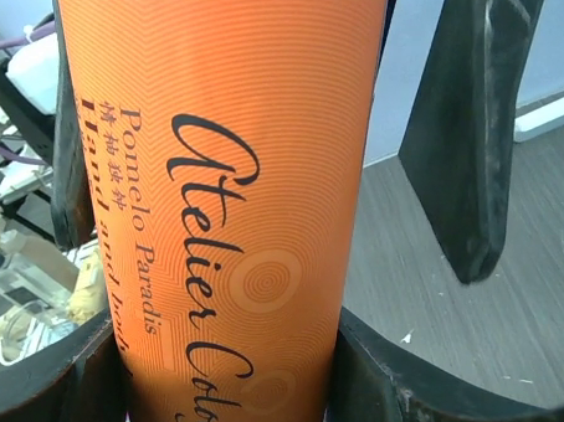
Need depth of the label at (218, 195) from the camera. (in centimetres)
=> 8.1 cm
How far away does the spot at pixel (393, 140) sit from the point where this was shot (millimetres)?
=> 826 mm
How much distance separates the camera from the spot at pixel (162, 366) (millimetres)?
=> 100 mm
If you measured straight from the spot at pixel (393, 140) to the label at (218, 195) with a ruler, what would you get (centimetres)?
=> 77.6 cm
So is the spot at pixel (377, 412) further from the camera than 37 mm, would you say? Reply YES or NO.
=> YES
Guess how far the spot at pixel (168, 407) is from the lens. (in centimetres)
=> 10.6 cm
